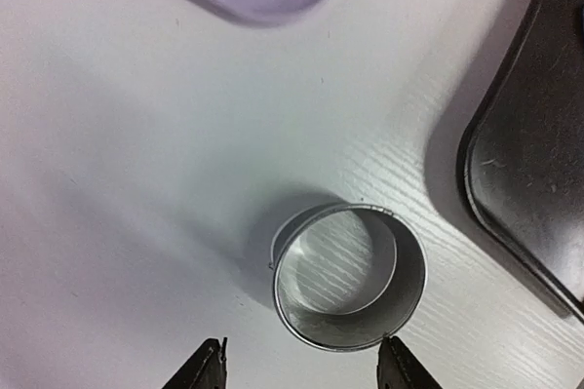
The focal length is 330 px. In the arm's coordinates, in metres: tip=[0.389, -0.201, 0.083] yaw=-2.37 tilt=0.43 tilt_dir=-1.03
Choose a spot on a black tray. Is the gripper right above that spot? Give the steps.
Black tray: at (540, 161)
Spot straight below the gripper: (287, 279)
Offset right in the image ≈ 0.170 m
Offset up in the image ≈ 0.065 m
Image right, in the arm's axes = (cos(yaw), sin(yaw)) = (cos(-2.37), sin(-2.37)) = (-0.717, -0.697)
Image up, in the arm's axes = (-sin(yaw), cos(yaw)) = (0.697, -0.717)
Move = offset right × image right + offset up × image up = 0.170 × (-0.717, -0.697) + 0.065 × (0.697, -0.717) = (-0.077, -0.165) m
New position = tip + move = (0.389, -0.201) + (-0.077, -0.165) = (0.312, -0.366) m
Length of the move = √((-0.077)² + (-0.165)²) = 0.182 m
Lined up (within 0.02 m)? 0.182 ≥ 0.02, so no
